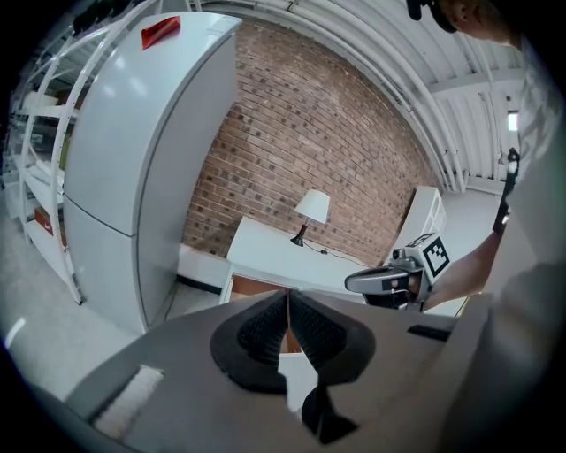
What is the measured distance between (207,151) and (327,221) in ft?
3.526

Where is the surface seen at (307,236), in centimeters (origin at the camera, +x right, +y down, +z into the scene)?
(19.4, 10.8, 115.2)

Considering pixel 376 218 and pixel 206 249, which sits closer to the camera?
pixel 206 249

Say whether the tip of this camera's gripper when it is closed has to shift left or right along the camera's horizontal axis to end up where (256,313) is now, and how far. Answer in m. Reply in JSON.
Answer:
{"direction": "left", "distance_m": 0.024}

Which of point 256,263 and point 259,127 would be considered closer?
point 256,263

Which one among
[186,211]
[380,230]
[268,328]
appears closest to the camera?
[268,328]

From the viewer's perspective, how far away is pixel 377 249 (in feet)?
4.762

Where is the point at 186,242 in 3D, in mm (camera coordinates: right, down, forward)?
(-787, 148, 915)

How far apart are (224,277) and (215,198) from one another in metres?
0.652

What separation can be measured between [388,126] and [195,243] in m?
2.202

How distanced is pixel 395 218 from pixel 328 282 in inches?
59.34

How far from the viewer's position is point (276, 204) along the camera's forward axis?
1.010 metres

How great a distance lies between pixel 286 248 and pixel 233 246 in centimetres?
33.5

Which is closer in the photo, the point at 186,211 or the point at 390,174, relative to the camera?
the point at 186,211

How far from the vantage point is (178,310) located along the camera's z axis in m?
0.699

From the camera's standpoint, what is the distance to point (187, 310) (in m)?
0.754

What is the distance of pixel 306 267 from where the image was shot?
60.0 cm

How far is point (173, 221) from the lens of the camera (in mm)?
634

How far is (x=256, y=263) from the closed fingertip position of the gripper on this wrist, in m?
0.374

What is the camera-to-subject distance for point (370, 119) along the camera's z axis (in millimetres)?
974

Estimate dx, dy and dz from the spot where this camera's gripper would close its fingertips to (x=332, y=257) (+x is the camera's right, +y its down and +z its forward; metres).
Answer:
(0.360, 0.199, 0.868)

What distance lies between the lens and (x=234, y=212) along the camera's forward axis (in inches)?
37.44

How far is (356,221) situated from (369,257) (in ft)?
1.842

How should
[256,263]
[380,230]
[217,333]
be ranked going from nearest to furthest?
[217,333] < [256,263] < [380,230]

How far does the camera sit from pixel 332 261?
86.2 centimetres

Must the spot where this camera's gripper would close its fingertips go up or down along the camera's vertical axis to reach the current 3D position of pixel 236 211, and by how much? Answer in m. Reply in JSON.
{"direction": "up", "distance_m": 0.152}

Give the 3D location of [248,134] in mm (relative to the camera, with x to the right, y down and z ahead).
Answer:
(-254, -630, 819)
